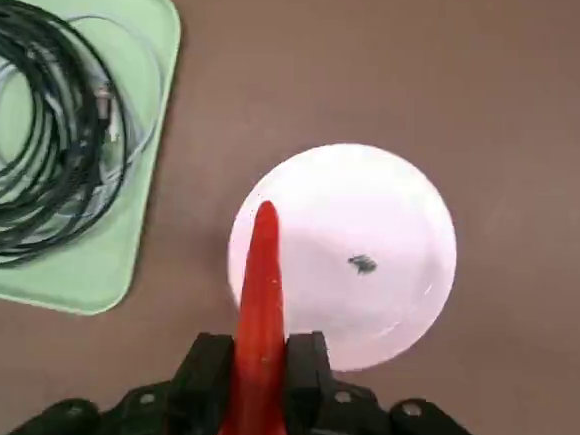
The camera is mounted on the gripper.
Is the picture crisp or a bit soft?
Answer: The picture is a bit soft, with fine details slightly blurred.
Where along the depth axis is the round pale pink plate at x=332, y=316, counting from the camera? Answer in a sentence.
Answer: From the lens, the round pale pink plate at x=332, y=316 is about 32.5 cm away.
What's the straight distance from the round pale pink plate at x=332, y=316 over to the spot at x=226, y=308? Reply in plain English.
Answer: Straight-line distance, the round pale pink plate at x=332, y=316 to the spot at x=226, y=308: 9.0 cm.
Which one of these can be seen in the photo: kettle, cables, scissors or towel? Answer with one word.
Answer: Cables
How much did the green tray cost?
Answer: Can't tell from the photo.
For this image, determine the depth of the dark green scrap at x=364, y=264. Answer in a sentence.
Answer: The dark green scrap at x=364, y=264 has a depth from the camera of 32.6 cm.
